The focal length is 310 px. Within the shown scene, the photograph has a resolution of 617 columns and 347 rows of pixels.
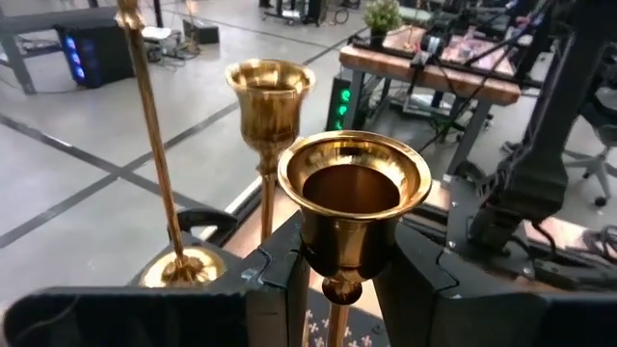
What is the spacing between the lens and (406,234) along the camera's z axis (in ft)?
0.28

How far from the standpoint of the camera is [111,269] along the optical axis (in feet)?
4.31

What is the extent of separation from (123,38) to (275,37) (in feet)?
7.60

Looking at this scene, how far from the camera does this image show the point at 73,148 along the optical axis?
6.424 ft

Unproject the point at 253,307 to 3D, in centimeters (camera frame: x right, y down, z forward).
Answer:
(-0.7, 1.7, 4.0)

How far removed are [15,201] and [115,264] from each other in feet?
2.38

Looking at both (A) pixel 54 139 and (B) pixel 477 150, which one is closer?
(A) pixel 54 139

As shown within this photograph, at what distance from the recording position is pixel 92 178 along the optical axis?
175.5 cm

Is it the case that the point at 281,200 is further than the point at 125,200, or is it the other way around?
the point at 125,200

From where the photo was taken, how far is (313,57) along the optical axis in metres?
3.95

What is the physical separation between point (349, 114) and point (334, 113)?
1.837ft

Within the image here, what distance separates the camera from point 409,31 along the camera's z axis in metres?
1.85

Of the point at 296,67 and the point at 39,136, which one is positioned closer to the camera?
the point at 296,67

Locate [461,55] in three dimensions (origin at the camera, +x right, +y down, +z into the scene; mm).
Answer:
(775, -625, 1595)

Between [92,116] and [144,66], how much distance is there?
266.6 cm

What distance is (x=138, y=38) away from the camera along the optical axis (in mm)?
141

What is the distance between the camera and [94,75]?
8.638 feet

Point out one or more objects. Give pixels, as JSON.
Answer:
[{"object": "brass candlestick", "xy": [354, 208]}]
